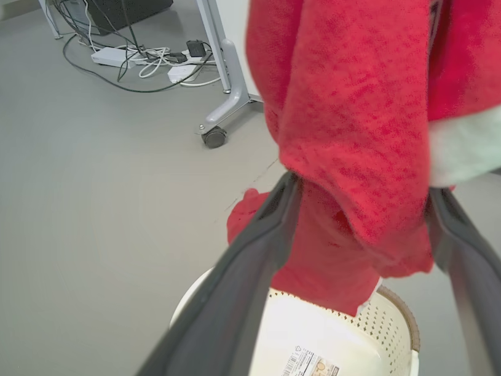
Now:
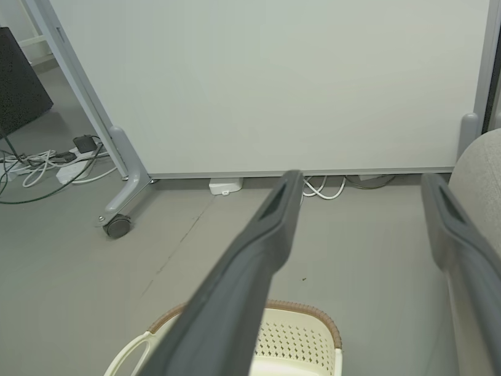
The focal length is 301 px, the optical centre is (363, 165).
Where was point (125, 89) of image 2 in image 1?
[244, 2]
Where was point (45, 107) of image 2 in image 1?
[166, 4]
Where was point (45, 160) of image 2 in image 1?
[160, 56]
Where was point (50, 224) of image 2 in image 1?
[156, 119]
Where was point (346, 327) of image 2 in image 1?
[411, 312]
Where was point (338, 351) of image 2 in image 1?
[415, 353]
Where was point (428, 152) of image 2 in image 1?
out of view
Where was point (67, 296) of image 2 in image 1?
[162, 191]
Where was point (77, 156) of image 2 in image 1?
[188, 59]
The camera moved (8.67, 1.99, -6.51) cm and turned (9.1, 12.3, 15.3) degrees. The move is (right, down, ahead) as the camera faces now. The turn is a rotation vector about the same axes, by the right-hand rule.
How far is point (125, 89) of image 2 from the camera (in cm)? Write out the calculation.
Same point in image 1: (244, 2)
Lens distortion: too large to triangulate
Depth: about 74.1 cm
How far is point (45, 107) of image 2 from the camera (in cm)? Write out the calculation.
Same point in image 1: (166, 4)
Lens distortion: too large to triangulate
Depth: about 162.9 cm
